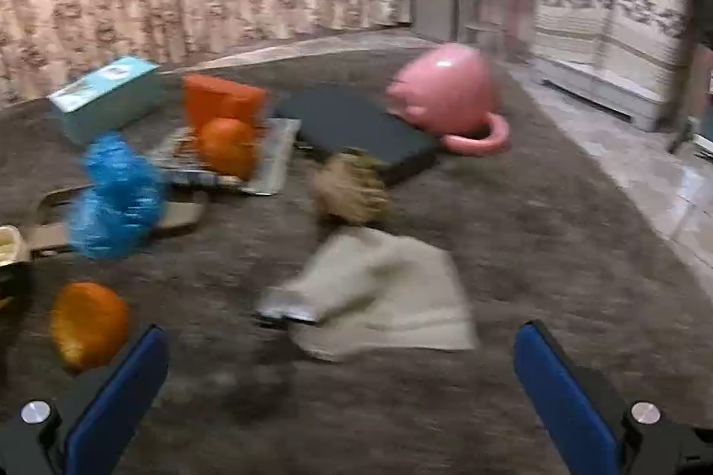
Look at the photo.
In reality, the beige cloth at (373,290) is 93 mm wide.
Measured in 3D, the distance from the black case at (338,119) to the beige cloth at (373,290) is 192 mm.
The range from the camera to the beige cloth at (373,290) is 194 mm.
